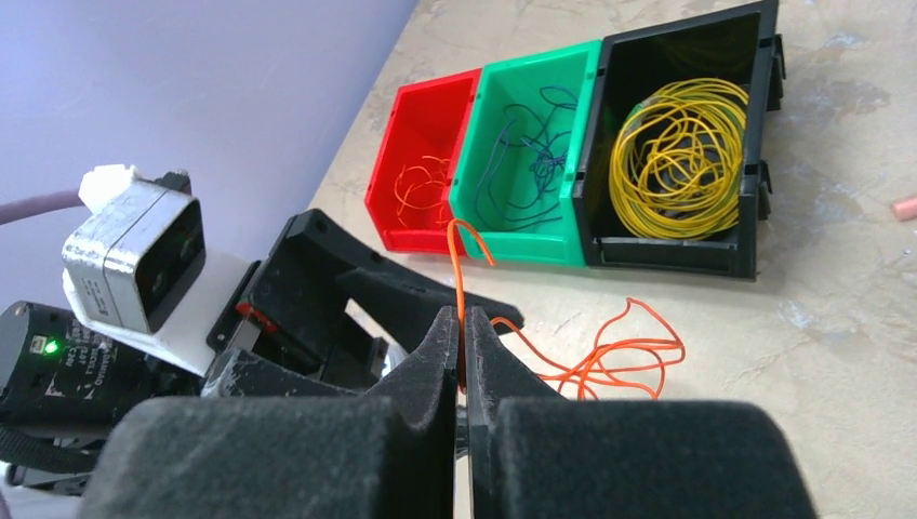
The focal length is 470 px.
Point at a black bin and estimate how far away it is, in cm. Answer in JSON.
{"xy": [723, 45], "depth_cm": 34.1}
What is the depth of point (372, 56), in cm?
74.5
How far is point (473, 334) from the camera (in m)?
0.12
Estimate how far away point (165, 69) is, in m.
0.58
